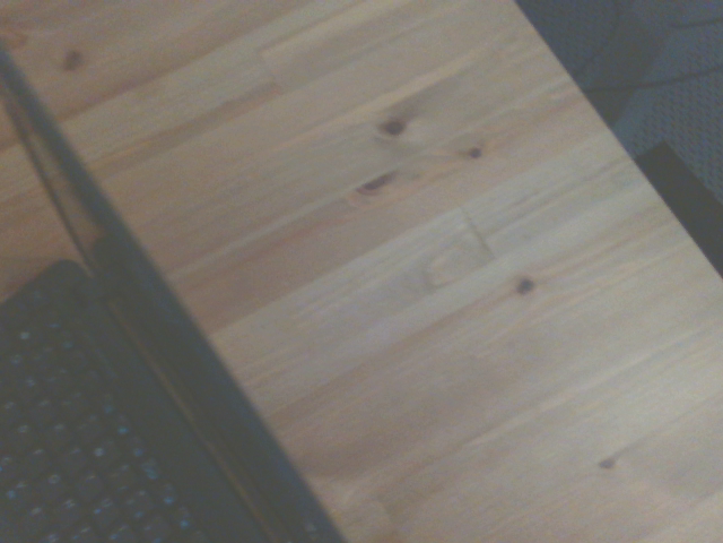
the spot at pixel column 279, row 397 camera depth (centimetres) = 42
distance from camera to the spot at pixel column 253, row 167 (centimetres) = 47
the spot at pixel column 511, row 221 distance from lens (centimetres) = 45
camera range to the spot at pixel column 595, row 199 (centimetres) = 45
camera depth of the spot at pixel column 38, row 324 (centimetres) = 44
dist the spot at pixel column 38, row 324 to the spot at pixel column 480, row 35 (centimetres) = 36
